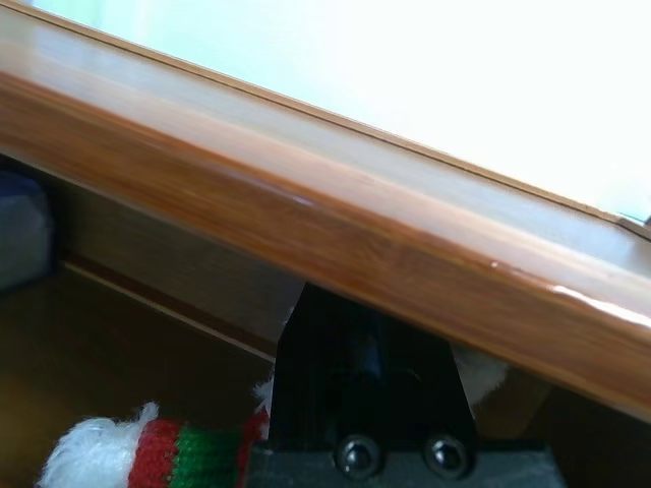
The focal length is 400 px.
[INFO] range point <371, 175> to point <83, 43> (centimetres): 12
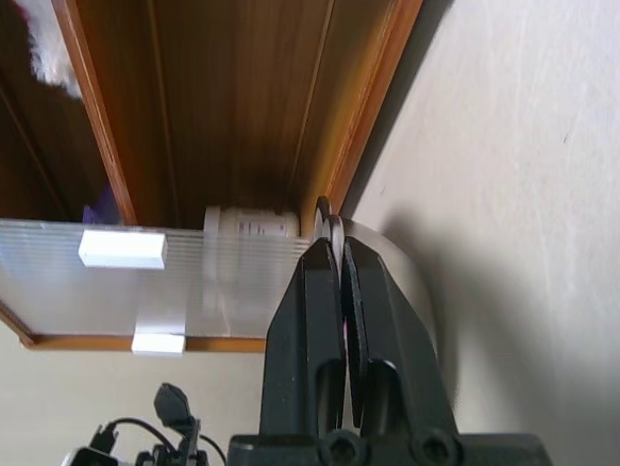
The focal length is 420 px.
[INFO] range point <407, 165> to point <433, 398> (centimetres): 17
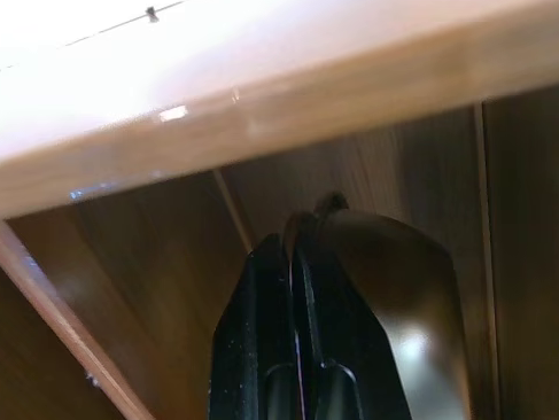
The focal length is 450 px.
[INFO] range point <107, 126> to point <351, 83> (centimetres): 4
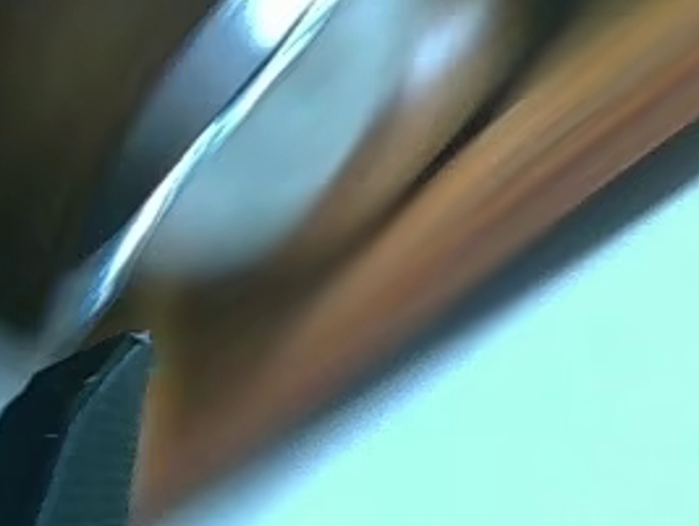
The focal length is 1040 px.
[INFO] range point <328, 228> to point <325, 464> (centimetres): 5
